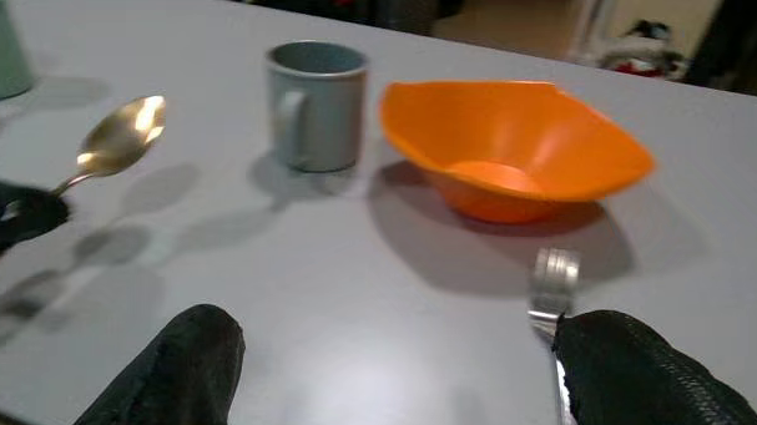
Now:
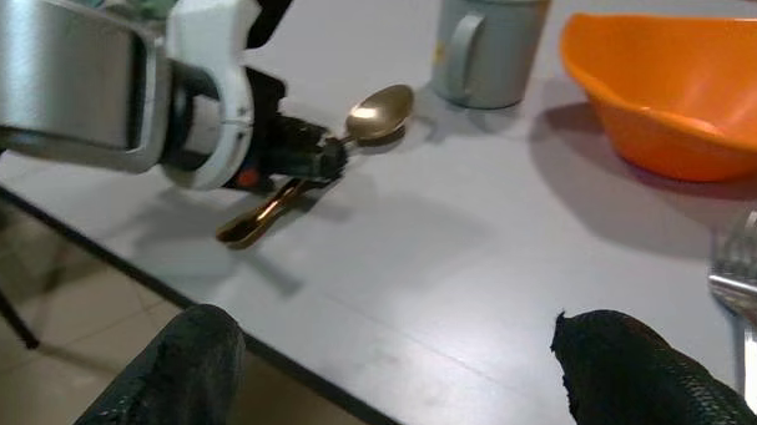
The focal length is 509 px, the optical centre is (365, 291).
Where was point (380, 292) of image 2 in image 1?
hidden
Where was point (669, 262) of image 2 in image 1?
[495, 302]
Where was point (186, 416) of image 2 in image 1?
on the gripper
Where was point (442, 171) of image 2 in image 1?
[286, 239]
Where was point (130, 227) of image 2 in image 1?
out of view
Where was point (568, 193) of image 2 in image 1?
[405, 248]
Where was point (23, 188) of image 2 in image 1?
out of view
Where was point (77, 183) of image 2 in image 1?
out of view
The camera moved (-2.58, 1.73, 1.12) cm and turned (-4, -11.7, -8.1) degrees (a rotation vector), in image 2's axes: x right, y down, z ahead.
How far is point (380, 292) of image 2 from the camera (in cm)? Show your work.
Same point in image 1: hidden, so can't triangulate
Depth ≈ 26.0 cm
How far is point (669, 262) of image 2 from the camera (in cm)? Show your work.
Same point in image 1: (495, 302)
Lens distortion: small
With the camera's turn undone = (495, 302) rotated by (4, 11.7, 8.1) degrees = (613, 293)
Parallax in x = 613 − 669 = -56 px
Pixels from centre = 613 − 365 = 248 px
Depth = (focal length × move right − pixels from centre × move ahead) / parallax = (509 × (-2.58) − 248 × 1.12) / (-56) = (-1313.22 − 277.76) / (-56) = -1590.98 / (-56) = 28.4 cm
